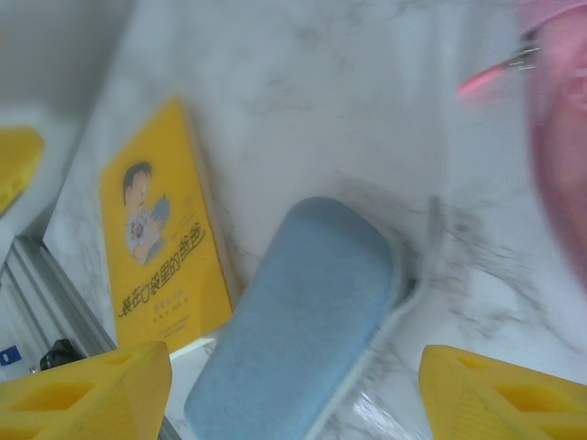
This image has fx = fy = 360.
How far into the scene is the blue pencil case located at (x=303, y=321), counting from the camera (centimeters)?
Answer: 19.0 cm
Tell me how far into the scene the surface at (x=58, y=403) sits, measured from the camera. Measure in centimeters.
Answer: 7.2 cm
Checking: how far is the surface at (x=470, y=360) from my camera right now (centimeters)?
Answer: 8.0 cm
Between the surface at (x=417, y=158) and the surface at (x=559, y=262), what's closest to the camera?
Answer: the surface at (x=559, y=262)
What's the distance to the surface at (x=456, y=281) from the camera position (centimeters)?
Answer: 18.8 cm
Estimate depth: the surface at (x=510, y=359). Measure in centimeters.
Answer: 17.0 cm
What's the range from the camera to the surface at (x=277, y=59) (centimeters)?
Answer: 28.2 cm
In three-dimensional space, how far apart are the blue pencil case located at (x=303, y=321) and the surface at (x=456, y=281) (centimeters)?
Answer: 8.3 cm
